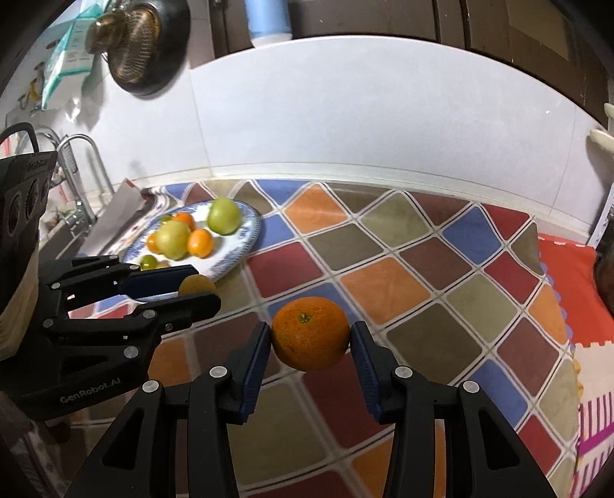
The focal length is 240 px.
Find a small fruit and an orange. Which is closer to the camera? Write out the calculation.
Small fruit: at (196, 285), depth ≈ 13.6 cm
Orange: at (310, 333), depth ≈ 10.4 cm
Depths: 10.4 < 13.6
Closer to the camera: orange
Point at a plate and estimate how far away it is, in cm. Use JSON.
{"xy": [249, 233], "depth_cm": 28.5}
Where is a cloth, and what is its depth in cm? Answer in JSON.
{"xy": [422, 268], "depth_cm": 23.4}
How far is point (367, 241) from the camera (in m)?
0.274
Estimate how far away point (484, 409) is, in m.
0.049
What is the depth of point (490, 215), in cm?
24.3
